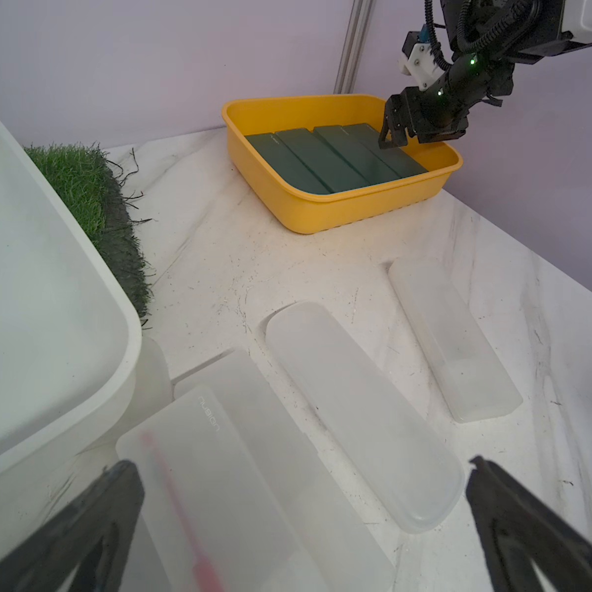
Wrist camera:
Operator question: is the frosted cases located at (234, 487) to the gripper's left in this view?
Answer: Yes.
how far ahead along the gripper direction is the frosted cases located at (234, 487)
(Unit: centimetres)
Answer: 7.7 centimetres.
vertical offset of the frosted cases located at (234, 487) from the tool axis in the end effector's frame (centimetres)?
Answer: Down: 11.6 centimetres.
